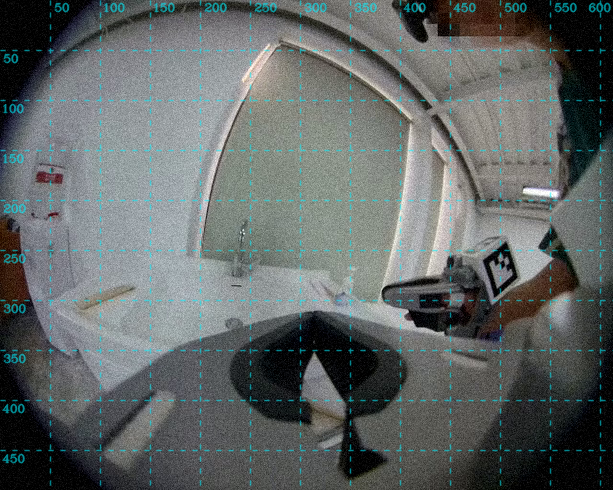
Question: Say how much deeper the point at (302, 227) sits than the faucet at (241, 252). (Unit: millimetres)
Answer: approx. 312 mm

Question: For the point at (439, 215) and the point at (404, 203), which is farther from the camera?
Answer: the point at (439, 215)

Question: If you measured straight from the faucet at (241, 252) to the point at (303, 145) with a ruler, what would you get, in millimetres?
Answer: approx. 737 mm

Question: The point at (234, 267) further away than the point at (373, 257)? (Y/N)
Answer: N

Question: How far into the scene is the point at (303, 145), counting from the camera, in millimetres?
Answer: approx. 808 mm

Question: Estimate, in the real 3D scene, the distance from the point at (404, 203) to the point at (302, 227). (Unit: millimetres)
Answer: approx. 1078 mm

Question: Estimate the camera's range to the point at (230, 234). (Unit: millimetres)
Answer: approx. 746 mm

